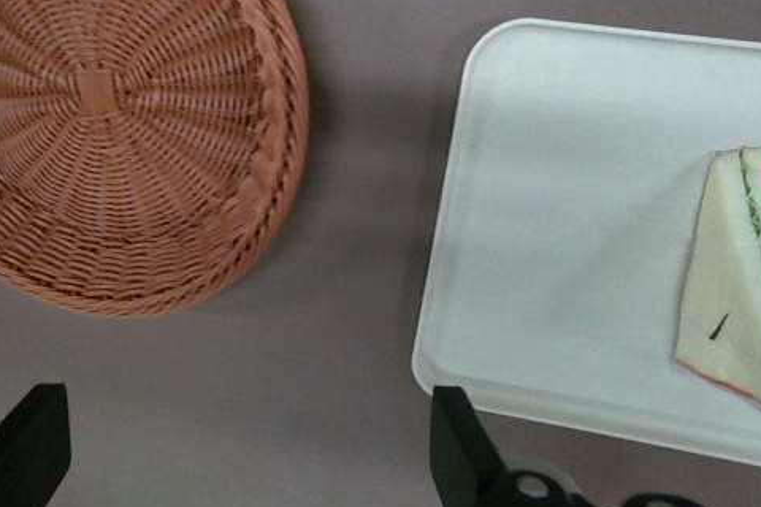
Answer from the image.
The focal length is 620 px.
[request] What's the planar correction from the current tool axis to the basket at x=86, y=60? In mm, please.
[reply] 129 mm to the left, then 99 mm up.
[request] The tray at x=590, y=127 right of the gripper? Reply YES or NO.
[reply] YES.
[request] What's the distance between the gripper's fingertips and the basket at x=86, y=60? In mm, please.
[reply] 310 mm.
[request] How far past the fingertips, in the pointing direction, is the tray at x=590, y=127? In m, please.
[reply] 0.213 m.
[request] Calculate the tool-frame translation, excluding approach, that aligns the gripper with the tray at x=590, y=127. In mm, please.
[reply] 186 mm to the right, then 58 mm up.
